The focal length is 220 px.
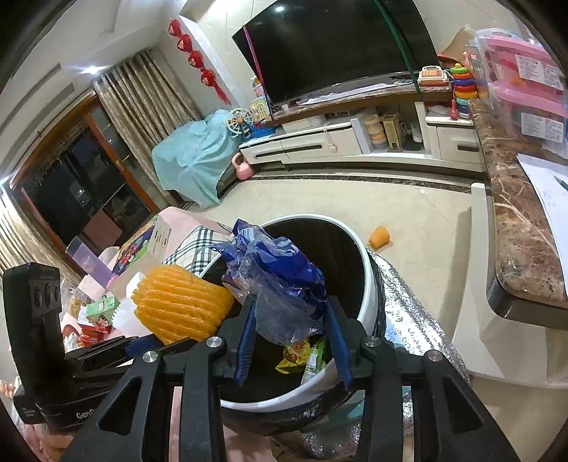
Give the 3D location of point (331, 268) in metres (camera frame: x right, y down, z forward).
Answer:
(0.048, 0.028, 0.243)

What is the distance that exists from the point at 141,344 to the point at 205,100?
108.18 inches

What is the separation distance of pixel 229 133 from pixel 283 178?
702 millimetres

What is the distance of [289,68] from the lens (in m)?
1.064

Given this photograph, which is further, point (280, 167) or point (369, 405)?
point (280, 167)

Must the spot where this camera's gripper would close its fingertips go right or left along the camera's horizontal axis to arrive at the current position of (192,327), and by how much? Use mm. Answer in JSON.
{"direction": "left", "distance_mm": 73}

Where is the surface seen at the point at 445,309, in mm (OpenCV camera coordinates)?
(470, 197, 512)

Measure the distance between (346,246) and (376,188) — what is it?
0.970 m

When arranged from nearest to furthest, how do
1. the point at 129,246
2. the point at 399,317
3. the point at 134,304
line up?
the point at 134,304 < the point at 399,317 < the point at 129,246

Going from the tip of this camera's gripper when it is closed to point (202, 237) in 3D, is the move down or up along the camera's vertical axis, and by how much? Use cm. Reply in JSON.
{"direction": "up", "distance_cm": 5.0}

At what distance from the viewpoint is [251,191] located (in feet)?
5.634

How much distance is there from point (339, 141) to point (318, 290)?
120.2cm

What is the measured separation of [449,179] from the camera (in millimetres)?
811

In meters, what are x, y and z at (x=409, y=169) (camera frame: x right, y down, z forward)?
(0.631, -0.389, 0.974)

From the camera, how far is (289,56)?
0.988 meters

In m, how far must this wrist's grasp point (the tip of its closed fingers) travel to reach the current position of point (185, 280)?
0.092

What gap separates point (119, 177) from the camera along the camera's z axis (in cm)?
270.7

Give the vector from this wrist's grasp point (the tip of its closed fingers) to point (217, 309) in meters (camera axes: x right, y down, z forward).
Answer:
(-0.057, 0.014, 0.029)

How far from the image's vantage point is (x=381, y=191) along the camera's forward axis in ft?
3.294

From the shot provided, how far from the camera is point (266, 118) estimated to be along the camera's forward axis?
4.851 feet

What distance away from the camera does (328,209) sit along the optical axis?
111.8 centimetres

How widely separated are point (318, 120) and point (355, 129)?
27.5 centimetres

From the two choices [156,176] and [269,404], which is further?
[156,176]

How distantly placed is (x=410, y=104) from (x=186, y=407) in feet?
4.195

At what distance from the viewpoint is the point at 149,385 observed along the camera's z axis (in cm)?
5.0

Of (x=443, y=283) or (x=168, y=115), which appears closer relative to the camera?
(x=443, y=283)

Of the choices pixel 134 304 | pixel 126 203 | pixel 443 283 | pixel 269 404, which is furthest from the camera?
pixel 126 203
